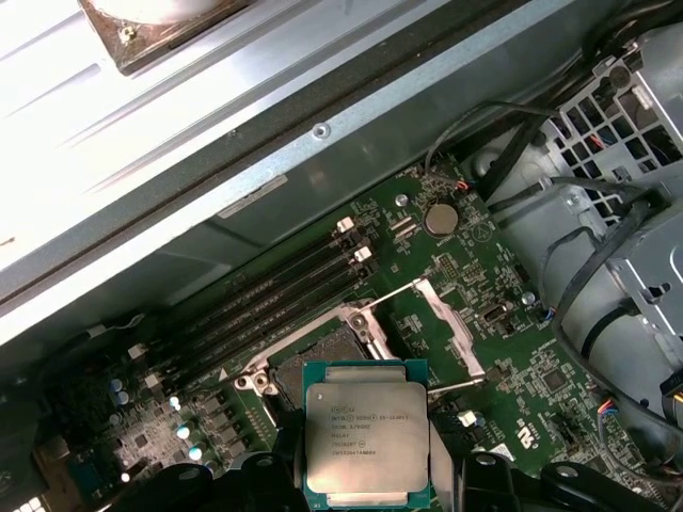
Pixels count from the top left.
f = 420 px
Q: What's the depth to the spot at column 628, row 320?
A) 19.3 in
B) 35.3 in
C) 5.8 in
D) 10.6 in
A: D) 10.6 in
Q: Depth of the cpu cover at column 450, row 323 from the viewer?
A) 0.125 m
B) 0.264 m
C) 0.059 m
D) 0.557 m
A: B) 0.264 m
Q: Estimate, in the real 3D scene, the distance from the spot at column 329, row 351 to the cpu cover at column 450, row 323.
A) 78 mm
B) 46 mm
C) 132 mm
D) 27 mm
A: A) 78 mm
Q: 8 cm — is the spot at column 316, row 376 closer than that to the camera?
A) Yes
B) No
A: B) No
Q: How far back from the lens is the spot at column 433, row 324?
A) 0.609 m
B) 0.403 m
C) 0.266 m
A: C) 0.266 m
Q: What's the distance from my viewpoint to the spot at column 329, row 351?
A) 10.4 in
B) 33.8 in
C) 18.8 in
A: A) 10.4 in
